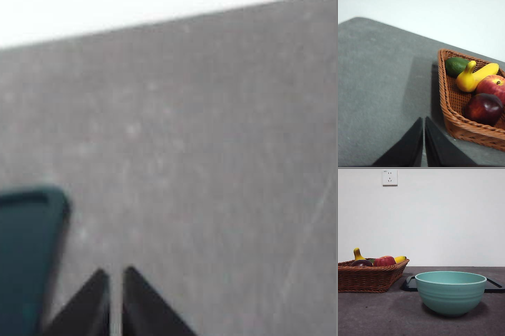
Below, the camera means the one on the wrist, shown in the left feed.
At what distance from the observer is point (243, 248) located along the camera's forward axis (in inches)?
13.13

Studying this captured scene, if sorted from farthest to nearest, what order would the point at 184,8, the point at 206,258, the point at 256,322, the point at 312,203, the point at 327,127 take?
the point at 184,8 → the point at 327,127 → the point at 312,203 → the point at 206,258 → the point at 256,322

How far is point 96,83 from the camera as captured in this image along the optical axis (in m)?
0.57

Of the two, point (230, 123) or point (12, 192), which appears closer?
point (12, 192)

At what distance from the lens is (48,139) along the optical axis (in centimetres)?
48.8

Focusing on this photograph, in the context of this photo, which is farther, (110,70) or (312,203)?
(110,70)

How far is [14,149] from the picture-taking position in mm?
481

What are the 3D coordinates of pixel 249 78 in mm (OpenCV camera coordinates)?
(75, -83, 530)

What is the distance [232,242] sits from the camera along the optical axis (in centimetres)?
33.9

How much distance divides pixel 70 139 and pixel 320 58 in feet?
0.81

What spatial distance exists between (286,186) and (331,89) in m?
0.14

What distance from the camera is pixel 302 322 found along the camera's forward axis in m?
0.28

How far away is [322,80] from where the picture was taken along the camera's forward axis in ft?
1.64

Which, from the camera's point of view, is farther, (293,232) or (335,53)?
(335,53)

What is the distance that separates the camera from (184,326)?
96mm

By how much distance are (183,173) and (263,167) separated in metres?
0.06

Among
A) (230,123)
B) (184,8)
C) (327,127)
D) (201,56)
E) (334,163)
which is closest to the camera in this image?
(334,163)

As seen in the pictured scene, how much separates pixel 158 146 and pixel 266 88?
0.12 metres

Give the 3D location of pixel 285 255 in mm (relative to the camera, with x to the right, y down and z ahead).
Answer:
(65, 48, 325)

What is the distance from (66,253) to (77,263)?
0.01 metres

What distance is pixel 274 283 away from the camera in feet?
1.01

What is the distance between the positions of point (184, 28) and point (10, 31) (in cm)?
22.3

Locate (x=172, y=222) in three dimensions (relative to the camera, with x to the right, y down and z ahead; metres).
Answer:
(0.003, 0.035, 0.364)
